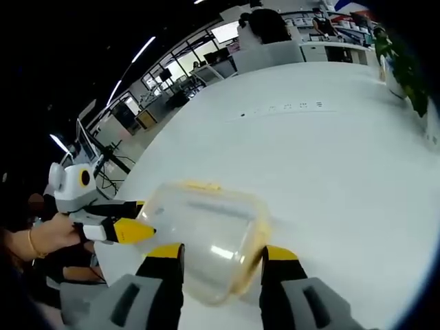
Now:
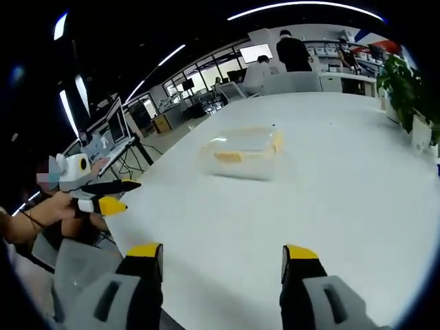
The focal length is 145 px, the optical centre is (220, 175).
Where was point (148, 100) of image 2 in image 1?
[130, 98]
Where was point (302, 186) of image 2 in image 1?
[273, 226]
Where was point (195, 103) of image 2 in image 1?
[176, 92]
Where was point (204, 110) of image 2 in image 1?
[187, 97]
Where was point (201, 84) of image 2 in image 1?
[180, 72]
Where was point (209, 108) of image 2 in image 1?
[191, 94]
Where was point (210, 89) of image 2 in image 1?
[189, 74]
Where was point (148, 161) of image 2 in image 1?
[125, 170]
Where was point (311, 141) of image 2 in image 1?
[294, 138]
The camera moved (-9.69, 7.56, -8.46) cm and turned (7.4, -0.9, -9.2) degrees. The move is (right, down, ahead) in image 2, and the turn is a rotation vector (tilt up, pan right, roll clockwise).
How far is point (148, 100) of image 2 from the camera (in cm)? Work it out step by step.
Match in image 1: (130, 98)
Lens distortion: too large to triangulate
Depth ≈ 489.4 cm
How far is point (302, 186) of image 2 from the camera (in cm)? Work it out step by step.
Match in image 1: (273, 226)
Lens distortion: too large to triangulate
Depth ≈ 24.3 cm
